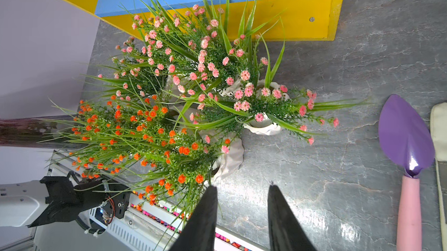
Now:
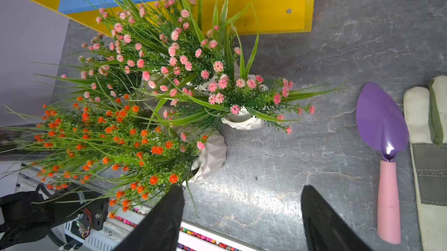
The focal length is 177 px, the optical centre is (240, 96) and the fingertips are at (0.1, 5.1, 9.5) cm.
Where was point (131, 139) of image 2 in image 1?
[158, 137]
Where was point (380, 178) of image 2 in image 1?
[401, 194]
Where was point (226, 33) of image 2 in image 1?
[250, 41]
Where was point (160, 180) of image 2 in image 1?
[187, 179]
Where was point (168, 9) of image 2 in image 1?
[198, 17]
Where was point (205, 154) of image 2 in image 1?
[225, 156]
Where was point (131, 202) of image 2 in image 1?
[157, 197]
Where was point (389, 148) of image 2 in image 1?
[413, 163]
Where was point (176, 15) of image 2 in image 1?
[205, 23]
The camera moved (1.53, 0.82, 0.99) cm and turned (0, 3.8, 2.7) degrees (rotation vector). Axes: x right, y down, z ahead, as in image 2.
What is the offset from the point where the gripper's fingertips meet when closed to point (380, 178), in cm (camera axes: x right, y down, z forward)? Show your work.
In image 1: (401, 194)
Lens distortion: small
With the camera's turn undone = (401, 194) rotated by (0, -3.8, -2.7) degrees = (385, 182)
Parallax in x = 385 - 380 = 5 px, too small to triangulate
Depth ≈ 25.2 cm
Right of the camera ≈ 19.9 cm
Down from the camera ≈ 11.0 cm
Offset = (right, down, depth) - fingertips = (19.9, 11.0, 25.2) - (0.1, 5.1, 9.5) = (19.8, 5.9, 15.7) cm
If I closed now, would that point be between the fingertips? no
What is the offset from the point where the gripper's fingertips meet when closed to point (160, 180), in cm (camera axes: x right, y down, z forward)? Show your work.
In image 1: (187, 179)
Lens distortion: small
With the camera's turn undone = (187, 179) rotated by (0, -3.8, -2.7) degrees = (178, 184)
Parallax in x = 178 - 160 = 18 px
Pixels from centre = 178 - 240 = -62 px
Depth = (focal length · move right - pixels from centre · move ahead) / parallax = (177 · 1.53 - (-62) · 0.99) / 18 = (270.81 - (-61.38)) / 18 = 332.19 / 18 = 18.5 cm
Right of the camera ≈ -8.4 cm
Down from the camera ≈ 8.2 cm
Offset = (right, down, depth) - fingertips = (-8.4, 8.2, 18.5) - (0.1, 5.1, 9.5) = (-8.5, 3.1, 9.0) cm
If I closed now, would that point be between the fingertips? no
